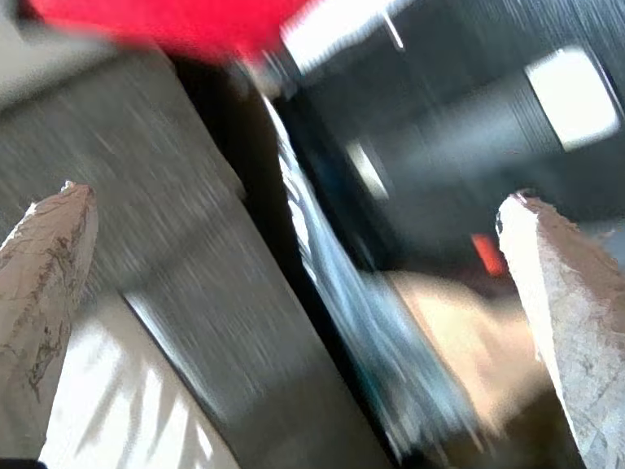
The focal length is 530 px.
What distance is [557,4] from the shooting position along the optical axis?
0.810 feet

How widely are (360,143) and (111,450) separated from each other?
540 millimetres

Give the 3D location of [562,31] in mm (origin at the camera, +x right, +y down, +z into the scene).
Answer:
(112, -92, 251)

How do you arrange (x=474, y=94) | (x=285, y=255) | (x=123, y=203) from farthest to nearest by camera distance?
(x=285, y=255)
(x=123, y=203)
(x=474, y=94)

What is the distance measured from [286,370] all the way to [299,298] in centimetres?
11.3

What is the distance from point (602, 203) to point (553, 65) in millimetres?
78

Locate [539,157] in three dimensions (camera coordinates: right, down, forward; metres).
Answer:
(0.121, -0.042, 0.299)

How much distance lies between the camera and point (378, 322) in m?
0.79

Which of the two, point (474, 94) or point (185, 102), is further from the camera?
point (185, 102)

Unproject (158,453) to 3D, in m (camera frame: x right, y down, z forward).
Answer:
(-0.215, 0.304, 0.707)

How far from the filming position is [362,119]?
1.273 ft

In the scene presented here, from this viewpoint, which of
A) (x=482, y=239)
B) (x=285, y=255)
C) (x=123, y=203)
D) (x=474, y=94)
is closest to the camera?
(x=474, y=94)

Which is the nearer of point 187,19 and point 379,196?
point 187,19

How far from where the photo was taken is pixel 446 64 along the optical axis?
0.31 m

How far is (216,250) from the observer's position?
0.75m

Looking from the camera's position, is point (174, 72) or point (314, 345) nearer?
point (174, 72)

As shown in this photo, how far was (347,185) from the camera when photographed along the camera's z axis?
44.3cm

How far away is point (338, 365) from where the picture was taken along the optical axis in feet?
2.88

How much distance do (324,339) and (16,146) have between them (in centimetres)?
53.4

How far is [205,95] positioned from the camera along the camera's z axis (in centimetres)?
74.5

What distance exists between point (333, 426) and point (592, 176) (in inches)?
27.03

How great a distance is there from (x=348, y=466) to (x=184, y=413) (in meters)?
0.32

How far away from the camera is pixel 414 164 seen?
1.230 ft
